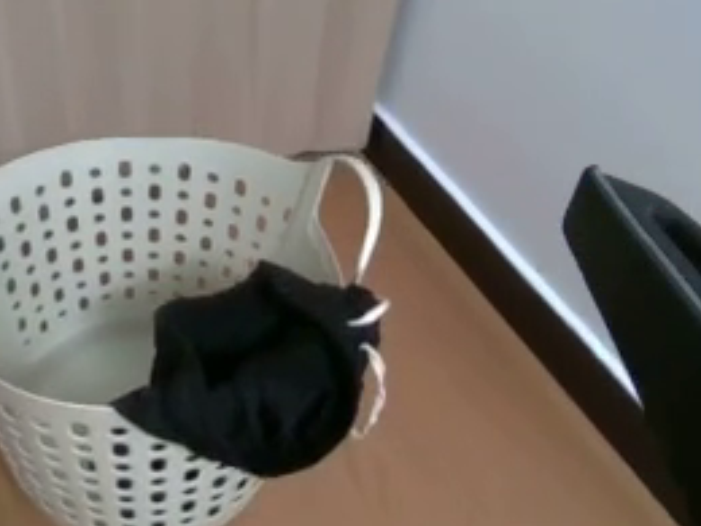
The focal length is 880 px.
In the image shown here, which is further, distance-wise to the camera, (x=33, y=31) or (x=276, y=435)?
(x=33, y=31)

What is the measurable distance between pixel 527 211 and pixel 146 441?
2.158ft

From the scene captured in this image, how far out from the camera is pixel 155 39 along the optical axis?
46.14 inches

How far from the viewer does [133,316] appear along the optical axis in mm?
1160

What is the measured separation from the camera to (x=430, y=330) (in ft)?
4.24

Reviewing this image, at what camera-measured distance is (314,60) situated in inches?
53.13

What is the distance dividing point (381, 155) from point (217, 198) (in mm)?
501

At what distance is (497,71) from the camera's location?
3.953ft

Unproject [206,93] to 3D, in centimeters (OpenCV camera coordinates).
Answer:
(-21.4, -25.3, 129.8)

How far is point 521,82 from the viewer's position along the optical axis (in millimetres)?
1176

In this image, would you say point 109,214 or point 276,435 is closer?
point 276,435

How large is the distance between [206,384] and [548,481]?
57.0 centimetres

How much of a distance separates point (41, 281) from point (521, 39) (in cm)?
66.8

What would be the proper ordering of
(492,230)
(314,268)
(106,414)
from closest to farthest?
(106,414)
(314,268)
(492,230)

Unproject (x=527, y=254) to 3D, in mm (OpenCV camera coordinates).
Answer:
(232, -12, 1260)

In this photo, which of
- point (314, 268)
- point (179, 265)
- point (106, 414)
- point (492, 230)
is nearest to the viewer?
point (106, 414)

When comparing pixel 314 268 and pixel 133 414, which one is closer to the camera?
pixel 133 414

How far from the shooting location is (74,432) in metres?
0.76

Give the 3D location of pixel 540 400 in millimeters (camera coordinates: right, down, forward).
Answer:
(244, 181, 1239)

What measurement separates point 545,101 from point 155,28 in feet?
1.68

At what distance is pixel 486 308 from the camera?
133.8cm

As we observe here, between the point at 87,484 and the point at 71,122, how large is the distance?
563 mm

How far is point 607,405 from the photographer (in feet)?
3.89
